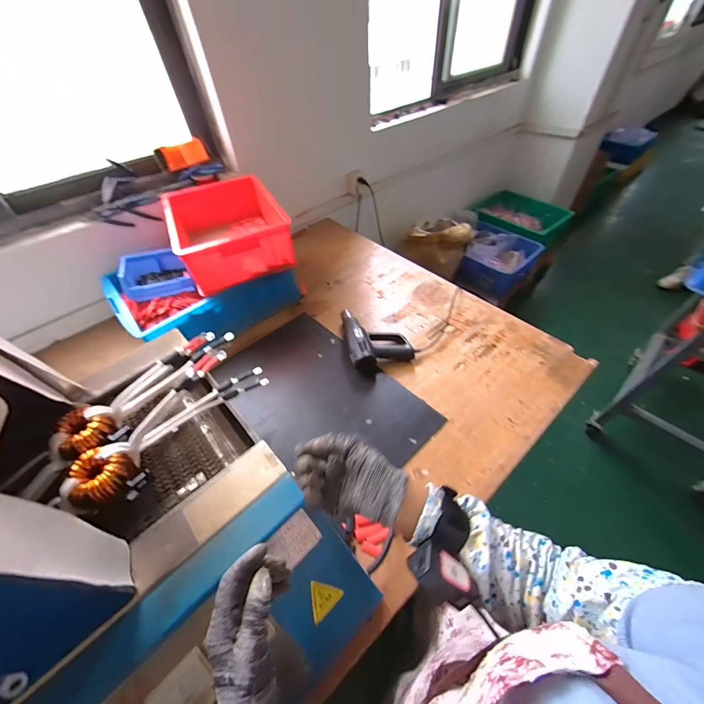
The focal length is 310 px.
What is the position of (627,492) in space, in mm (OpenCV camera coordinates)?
(1152, 588, 1283)

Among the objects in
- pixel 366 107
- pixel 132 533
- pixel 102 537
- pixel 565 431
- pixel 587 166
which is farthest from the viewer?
pixel 587 166

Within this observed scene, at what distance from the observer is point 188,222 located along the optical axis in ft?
3.318

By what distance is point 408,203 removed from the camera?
6.924ft

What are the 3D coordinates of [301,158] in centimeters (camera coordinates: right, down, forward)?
(-21.7, -82.5, 131.0)

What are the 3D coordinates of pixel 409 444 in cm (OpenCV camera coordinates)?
(13.5, 21.8, 72.2)

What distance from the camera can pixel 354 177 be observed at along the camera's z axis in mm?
1445

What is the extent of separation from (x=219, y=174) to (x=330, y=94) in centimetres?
52.8

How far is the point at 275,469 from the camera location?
46.8 centimetres

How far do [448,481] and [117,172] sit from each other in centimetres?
129.3

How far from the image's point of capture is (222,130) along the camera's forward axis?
3.374ft

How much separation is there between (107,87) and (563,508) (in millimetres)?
2363

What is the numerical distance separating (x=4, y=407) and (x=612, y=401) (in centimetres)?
197.8

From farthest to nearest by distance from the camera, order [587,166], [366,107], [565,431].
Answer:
[587,166] → [565,431] → [366,107]

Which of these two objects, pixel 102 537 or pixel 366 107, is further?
pixel 366 107

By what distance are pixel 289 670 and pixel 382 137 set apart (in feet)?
7.146

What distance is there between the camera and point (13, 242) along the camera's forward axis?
871 millimetres

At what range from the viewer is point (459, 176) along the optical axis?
6.627ft

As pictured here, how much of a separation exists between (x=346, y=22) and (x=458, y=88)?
0.895 meters

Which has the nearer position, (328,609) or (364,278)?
(328,609)

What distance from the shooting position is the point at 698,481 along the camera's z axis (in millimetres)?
1337

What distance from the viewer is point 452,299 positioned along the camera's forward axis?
1.007 m

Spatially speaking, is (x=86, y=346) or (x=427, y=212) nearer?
(x=86, y=346)
